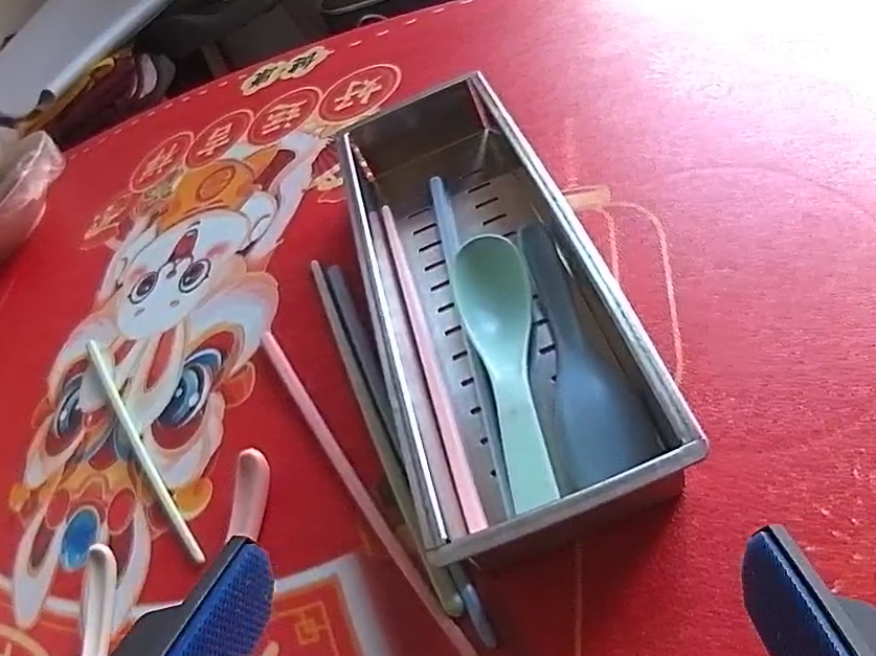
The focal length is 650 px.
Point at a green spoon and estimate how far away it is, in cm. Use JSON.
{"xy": [491, 277], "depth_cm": 29.6}
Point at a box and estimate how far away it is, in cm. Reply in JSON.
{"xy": [456, 135], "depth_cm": 38.9}
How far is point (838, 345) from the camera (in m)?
0.245
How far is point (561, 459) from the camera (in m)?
0.239
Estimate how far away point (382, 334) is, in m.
0.261
